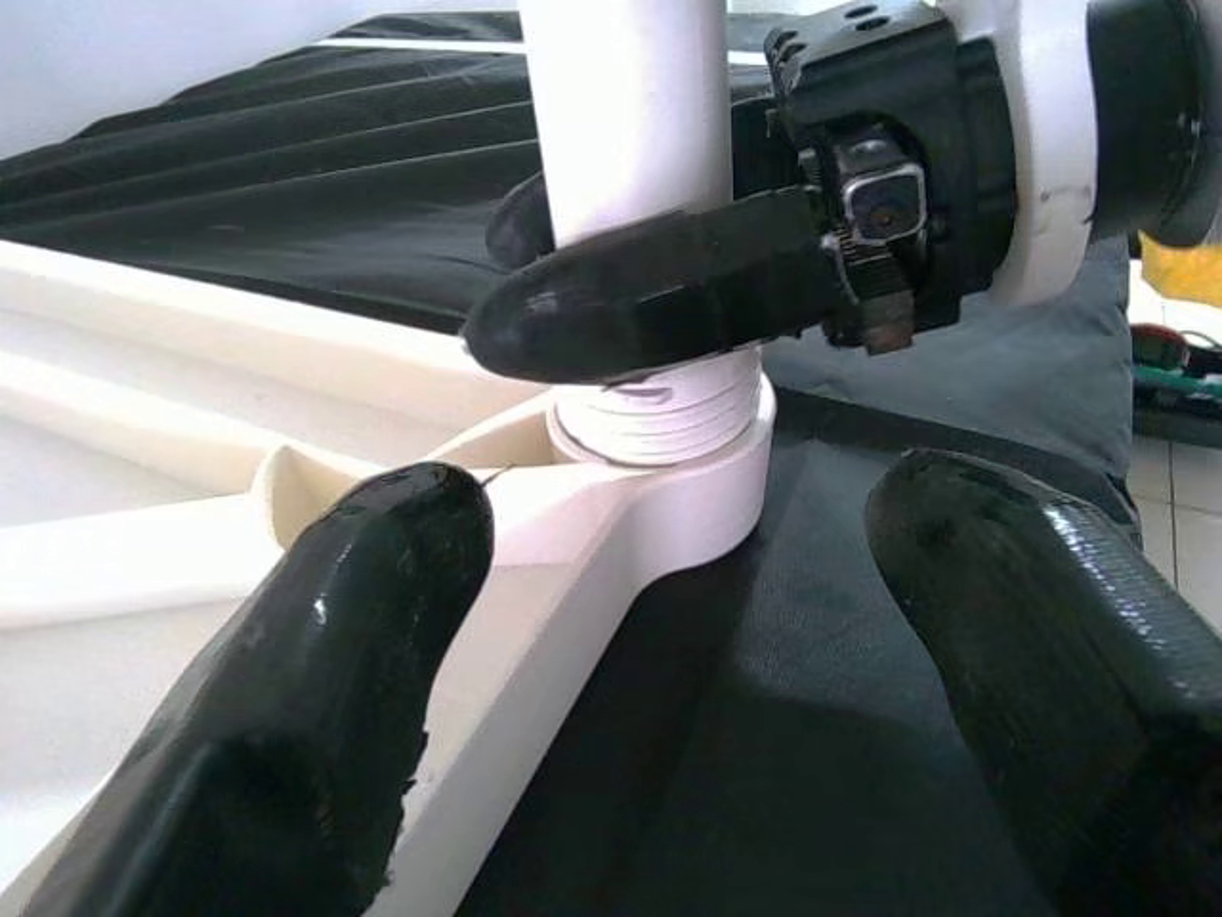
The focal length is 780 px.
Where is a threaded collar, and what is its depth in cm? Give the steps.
Location: (659, 432)
Endpoints: (559, 438), (759, 396)
Size in the image = √((759 - 559)² + (438 - 396)²) = 204 px
Actual size ≈ 5.3 cm
Distance = focal length × actual size / size in the image = 780 × 5.3 / 204 = 20.3 cm
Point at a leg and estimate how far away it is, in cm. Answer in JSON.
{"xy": [623, 113], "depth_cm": 13.5}
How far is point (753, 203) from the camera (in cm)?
12.8
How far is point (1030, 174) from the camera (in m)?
0.122
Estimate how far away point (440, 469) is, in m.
0.095
